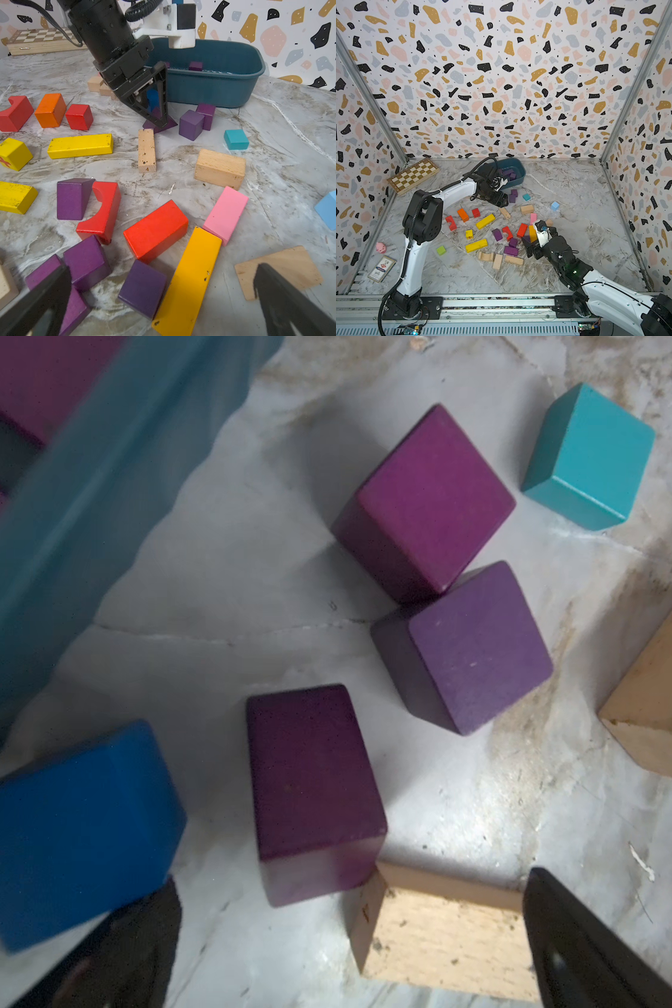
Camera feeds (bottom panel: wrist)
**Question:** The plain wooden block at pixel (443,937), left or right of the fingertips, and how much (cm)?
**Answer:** Right: 2.6 centimeters.

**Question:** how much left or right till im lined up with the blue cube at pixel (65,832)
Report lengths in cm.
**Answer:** Left: 5.5 centimeters.

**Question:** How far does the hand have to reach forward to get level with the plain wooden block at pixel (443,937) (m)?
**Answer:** Roughly 0.005 meters.

